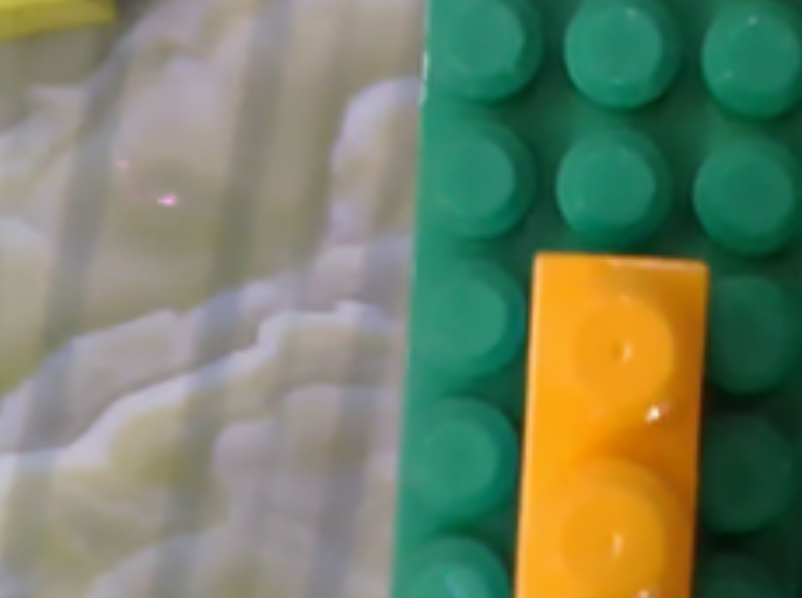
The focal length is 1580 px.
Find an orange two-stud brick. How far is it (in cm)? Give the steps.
Position in the image: (618, 309)
Edges: (522, 458), (697, 468)
Apparent span = √((697 − 522)² + (468 − 458)²) = 175 px
Physical span ≈ 3.1 cm
Distance from the camera = focal length × physical span / apparent span = 1580 × 3.1 / 175 = 28.0 cm
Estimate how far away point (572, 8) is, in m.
0.365
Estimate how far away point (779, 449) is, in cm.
36.0
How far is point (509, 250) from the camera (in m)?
0.364
